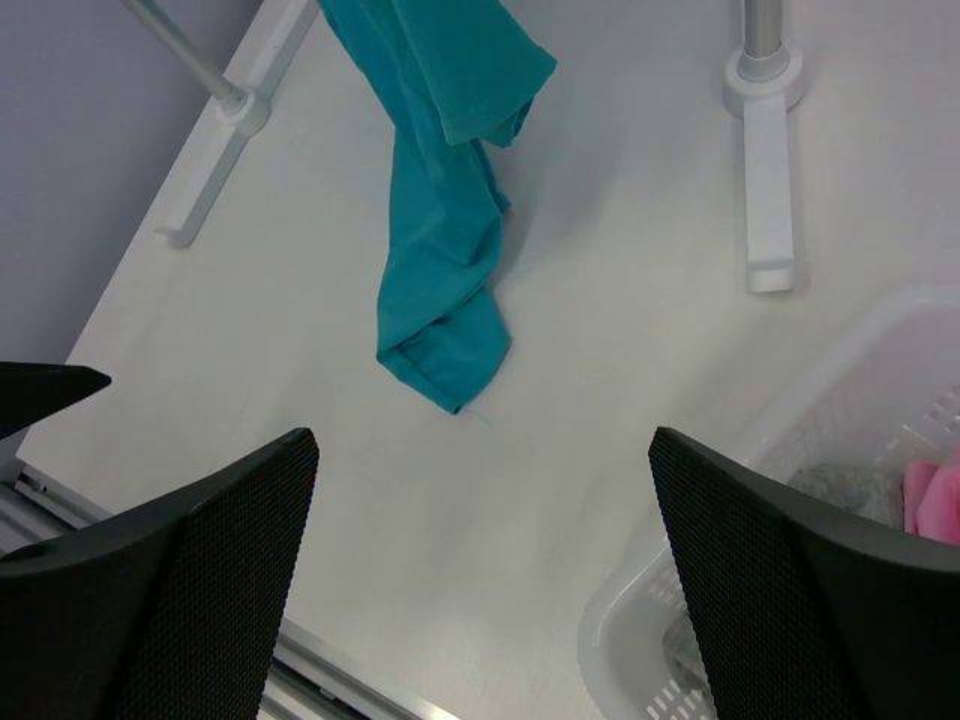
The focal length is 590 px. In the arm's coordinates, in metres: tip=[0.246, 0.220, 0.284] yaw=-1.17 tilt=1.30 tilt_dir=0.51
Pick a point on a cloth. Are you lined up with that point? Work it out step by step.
Cloth: at (455, 71)
Spot straight below the gripper: (641, 548)
Gap right in the picture ≈ -0.030 m
Gap up in the picture ≈ 0.193 m
Picture right, in the arm's axes = (cos(yaw), sin(yaw)) = (cos(-1.17), sin(-1.17)) = (0.390, -0.921)
Picture up, in the arm's axes = (-sin(yaw), cos(yaw)) = (0.921, 0.390)
Move = gap right × picture right + gap up × picture up = -0.030 × (0.390, -0.921) + 0.193 × (0.921, 0.390) = (0.166, 0.103) m
New position = tip + move = (0.246, 0.220) + (0.166, 0.103) = (0.412, 0.323) m
Distance to move = √(0.166² + 0.103²) = 0.195 m
Lined up (within 0.02 m)? 0.195 ≥ 0.02, so no
